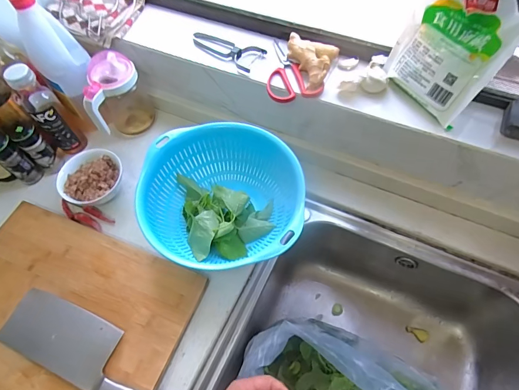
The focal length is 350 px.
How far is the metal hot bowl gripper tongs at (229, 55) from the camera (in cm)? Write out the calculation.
Edge pixels: (192, 36), (266, 55)
Actual span: about 13.4 cm
Apparent span = sqrt((266 - 192)^2 + (55 - 36)^2) = 76 px
Distance from the camera = focal length * actual span / apparent span = 350 * 13.4 / 76 = 61.7 cm
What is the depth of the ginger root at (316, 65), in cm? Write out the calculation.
Edge pixels: (288, 41), (337, 57)
Actual span: about 8.3 cm
Apparent span = sqrt((337 - 288)^2 + (57 - 41)^2) = 52 px
Distance from the camera = focal length * actual span / apparent span = 350 * 8.3 / 52 = 55.9 cm
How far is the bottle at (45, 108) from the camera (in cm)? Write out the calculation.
Edge pixels: (6, 67), (83, 149)
Actual span: about 20.5 cm
Apparent span = sqrt((83 - 6)^2 + (149 - 67)^2) = 112 px
Distance from the camera = focal length * actual span / apparent span = 350 * 20.5 / 112 = 64.1 cm
